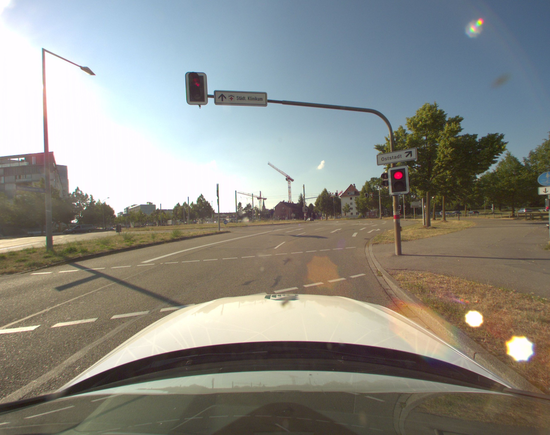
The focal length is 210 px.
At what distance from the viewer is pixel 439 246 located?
8562 mm

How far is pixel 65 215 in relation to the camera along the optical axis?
5019cm

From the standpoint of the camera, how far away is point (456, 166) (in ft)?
52.8

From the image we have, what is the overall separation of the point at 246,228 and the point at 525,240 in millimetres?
24033

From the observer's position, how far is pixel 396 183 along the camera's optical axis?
1691 centimetres

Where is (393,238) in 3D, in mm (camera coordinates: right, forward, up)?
(6380, 11477, -1207)

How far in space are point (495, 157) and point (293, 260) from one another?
15.7m

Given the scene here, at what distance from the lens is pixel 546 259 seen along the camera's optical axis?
5566mm

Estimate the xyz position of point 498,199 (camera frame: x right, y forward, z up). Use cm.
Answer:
(3037, 2840, 230)

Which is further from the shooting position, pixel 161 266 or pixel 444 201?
pixel 444 201

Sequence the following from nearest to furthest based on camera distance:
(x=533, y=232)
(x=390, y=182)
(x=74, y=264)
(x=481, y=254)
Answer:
(x=481, y=254) → (x=74, y=264) → (x=533, y=232) → (x=390, y=182)

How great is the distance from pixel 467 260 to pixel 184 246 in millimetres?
12160

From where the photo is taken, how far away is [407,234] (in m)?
13.5

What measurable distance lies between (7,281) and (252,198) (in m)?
56.8

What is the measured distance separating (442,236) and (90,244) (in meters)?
20.5

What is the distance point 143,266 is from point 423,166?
2009 centimetres

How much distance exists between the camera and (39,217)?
45.8 m

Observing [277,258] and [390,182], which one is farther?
[390,182]

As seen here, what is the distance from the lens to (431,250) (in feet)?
25.8

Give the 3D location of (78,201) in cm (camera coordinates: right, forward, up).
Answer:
(-5473, 5623, 395)

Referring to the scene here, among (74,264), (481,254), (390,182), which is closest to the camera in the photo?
(481,254)

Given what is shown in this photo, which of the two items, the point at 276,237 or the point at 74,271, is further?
the point at 276,237

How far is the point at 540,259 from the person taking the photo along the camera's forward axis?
5.55 meters
